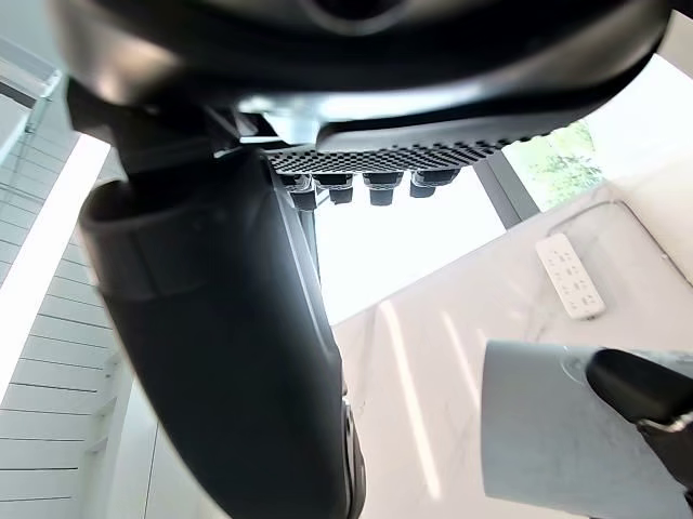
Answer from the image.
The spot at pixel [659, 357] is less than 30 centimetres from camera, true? Yes.
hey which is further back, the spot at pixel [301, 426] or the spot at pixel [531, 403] spot at pixel [531, 403]
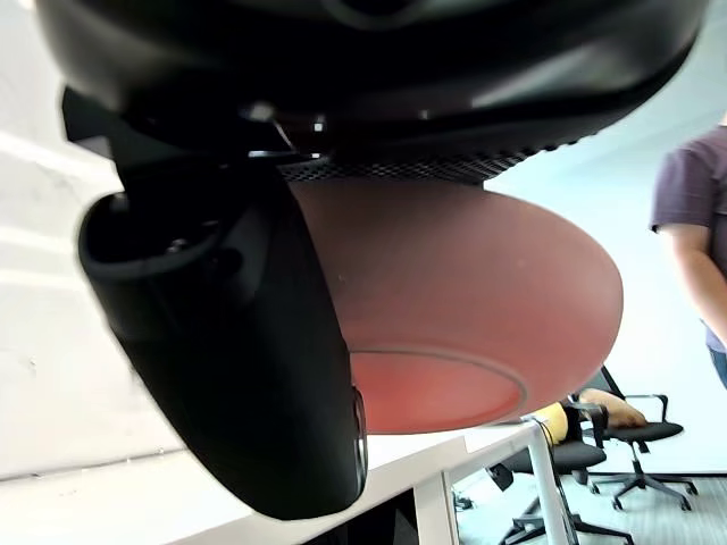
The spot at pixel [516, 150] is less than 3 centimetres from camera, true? No.
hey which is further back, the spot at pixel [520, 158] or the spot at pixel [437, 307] spot at pixel [437, 307]
